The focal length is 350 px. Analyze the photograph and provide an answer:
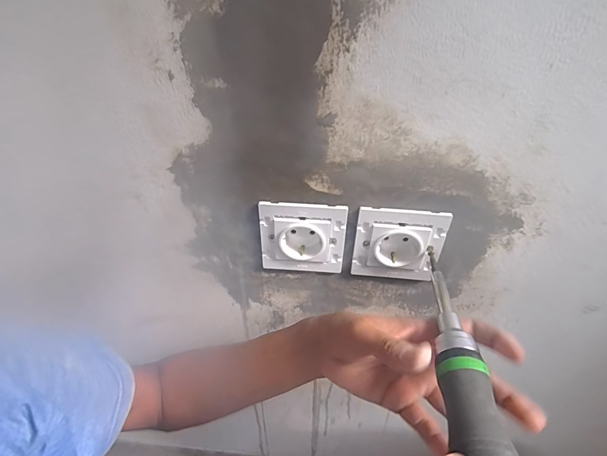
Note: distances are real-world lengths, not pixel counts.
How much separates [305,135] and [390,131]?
6.8cm

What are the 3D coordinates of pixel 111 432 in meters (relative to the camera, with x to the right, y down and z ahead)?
(-0.171, 0.182, 0.303)

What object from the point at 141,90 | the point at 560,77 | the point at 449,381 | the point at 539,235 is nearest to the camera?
the point at 449,381

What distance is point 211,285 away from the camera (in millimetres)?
395

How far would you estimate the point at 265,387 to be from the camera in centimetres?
34.7

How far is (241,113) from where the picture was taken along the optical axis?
0.909 feet

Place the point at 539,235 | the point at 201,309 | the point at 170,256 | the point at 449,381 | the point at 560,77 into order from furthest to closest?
the point at 201,309, the point at 170,256, the point at 539,235, the point at 560,77, the point at 449,381

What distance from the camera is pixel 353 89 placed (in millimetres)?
259

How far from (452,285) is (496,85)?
0.664 feet

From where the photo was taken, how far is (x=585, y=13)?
220mm

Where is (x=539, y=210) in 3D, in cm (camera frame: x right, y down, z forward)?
(20.7, -1.5, 30.5)

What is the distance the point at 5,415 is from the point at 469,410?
277mm

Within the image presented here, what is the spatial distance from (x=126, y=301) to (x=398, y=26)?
0.410 metres

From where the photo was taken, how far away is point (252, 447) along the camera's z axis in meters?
0.663

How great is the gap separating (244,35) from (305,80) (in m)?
0.052

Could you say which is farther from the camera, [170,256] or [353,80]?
[170,256]

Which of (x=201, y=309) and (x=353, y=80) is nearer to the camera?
(x=353, y=80)

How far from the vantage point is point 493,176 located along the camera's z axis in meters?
0.289

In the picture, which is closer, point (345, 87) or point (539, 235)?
point (345, 87)

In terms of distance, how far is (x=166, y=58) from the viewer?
25.5 centimetres

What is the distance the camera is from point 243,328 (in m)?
0.438

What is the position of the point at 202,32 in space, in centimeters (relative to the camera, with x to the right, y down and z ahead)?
(-7.1, -13.6, 24.4)

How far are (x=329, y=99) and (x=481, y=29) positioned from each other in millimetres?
108
